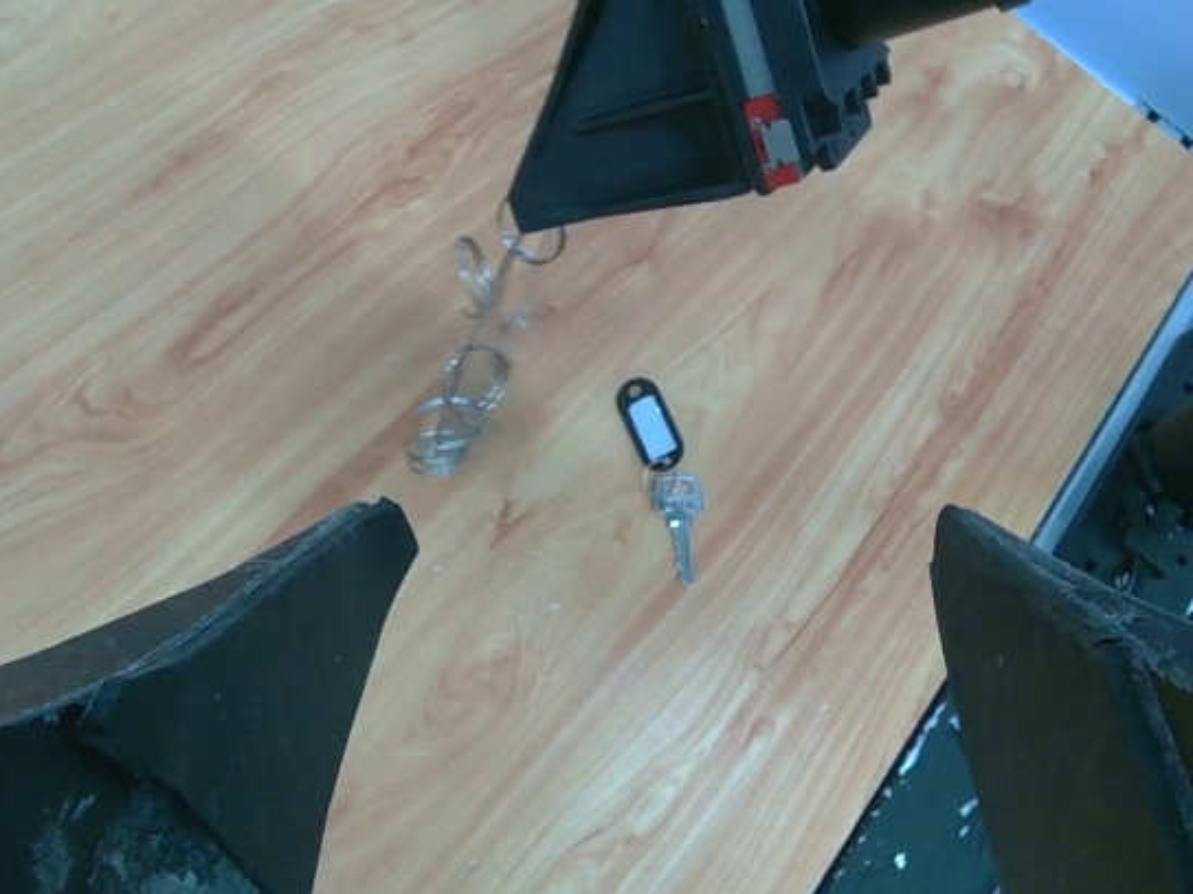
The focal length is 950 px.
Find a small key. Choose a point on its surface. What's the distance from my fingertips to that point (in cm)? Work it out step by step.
Where the fingertips would meet: at (656, 524), depth ≈ 14.9 cm
Small key: at (677, 486), depth ≈ 45.2 cm
Ahead = object depth − fingertip depth = 45.2 − 14.9 = 30.3 cm
Right of the fingertips ≈ 0.7 cm
Down from the fingertips ≈ 1.7 cm
Distance = √(ahead² + right² + down²) = √(30.3² + 0.7² + 1.7²) = 30.4 cm
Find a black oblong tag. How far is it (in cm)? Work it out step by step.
Position in the image: (644, 409)
Opposite edges: (630, 379), (669, 467)
Span in pixels = √((669 − 630)² + (467 − 379)²) = 96 px
Actual span ≈ 4.8 cm
Depth = focal length × actual span / span in pixels = 950 × 4.8 / 96 = 47.5 cm
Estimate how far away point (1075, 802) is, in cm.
9.7
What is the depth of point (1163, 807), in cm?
8.0
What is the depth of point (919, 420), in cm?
50.2
